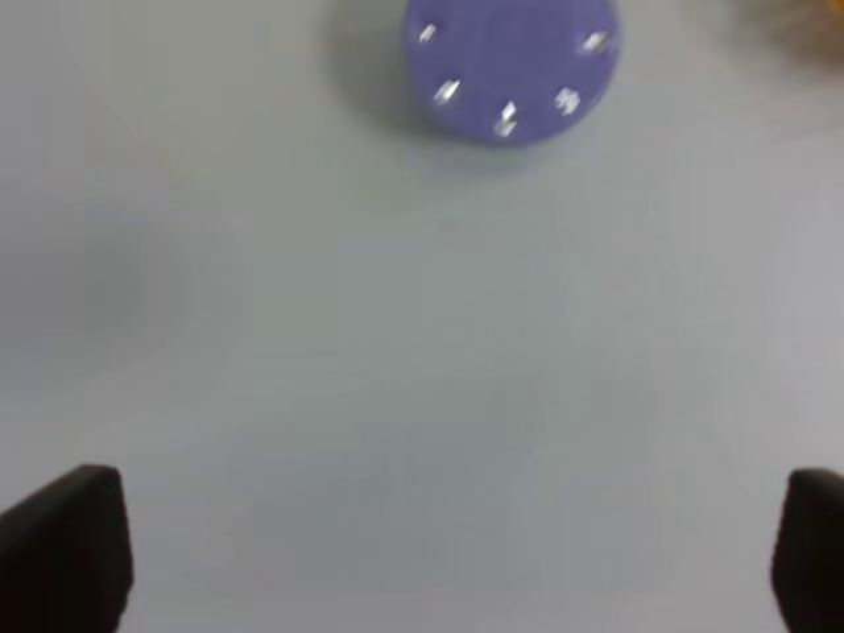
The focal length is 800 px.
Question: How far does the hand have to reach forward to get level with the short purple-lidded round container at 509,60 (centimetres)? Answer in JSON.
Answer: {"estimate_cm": 21.1}

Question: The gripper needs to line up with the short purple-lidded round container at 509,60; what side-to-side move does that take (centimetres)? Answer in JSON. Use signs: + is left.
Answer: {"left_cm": -2.8}

